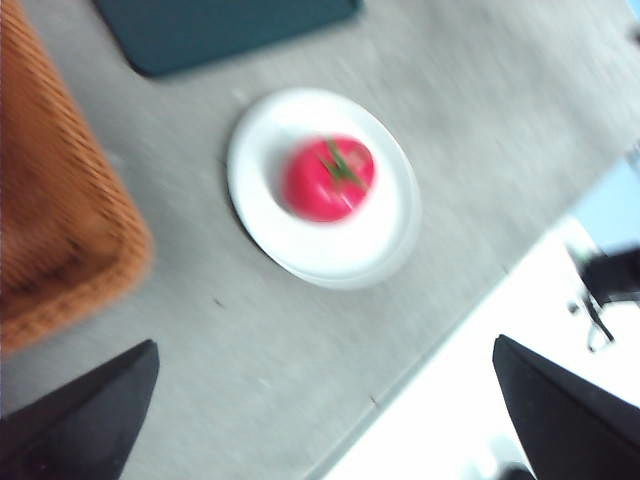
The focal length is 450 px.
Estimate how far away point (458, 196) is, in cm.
50.1
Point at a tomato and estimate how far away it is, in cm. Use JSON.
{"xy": [329, 180], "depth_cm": 35.9}
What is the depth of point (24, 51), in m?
0.28
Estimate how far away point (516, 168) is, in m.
0.56
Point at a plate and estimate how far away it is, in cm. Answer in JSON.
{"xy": [385, 251], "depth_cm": 42.9}
